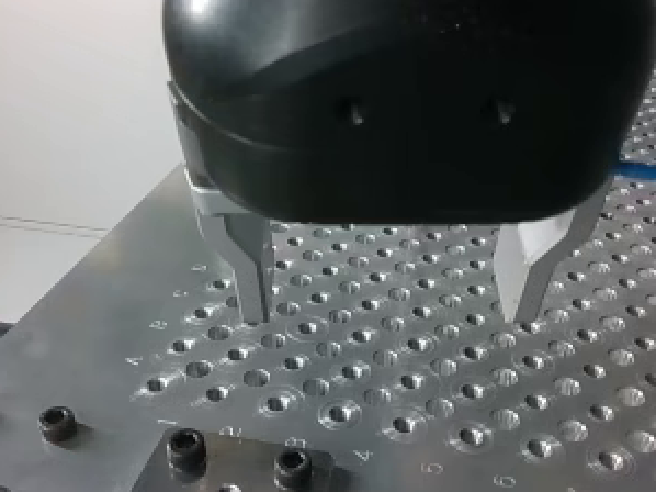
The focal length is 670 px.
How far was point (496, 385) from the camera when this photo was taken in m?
0.217

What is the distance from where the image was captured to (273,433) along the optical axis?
197 millimetres

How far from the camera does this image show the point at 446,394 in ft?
0.700

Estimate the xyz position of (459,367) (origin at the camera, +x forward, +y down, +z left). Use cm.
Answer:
(22.4, 4.1, -4.5)

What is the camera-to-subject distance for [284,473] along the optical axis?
17.1 centimetres

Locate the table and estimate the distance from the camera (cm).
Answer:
(637,429), 20.1 cm

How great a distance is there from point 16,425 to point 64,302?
0.064m

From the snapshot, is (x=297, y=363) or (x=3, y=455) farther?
(x=297, y=363)

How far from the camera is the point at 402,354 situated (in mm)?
230

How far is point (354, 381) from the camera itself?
0.713 ft

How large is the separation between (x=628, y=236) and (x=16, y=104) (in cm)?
144.8

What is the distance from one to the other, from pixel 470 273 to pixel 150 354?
13.2 cm

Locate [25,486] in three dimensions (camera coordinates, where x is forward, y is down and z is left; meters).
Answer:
(0.179, 0.065, 0.081)

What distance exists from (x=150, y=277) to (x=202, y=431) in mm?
89

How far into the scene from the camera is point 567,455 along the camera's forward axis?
19.2 centimetres

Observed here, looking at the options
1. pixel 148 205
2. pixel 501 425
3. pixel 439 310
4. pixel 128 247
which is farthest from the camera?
pixel 148 205

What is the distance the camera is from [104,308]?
250mm

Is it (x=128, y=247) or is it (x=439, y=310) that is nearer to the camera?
(x=439, y=310)
